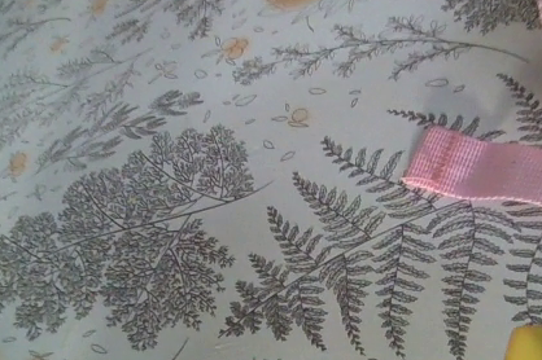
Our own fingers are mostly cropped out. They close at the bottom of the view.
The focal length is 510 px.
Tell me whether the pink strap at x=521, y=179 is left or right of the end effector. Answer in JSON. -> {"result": "right"}
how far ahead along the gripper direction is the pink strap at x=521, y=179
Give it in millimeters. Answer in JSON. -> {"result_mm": 78}
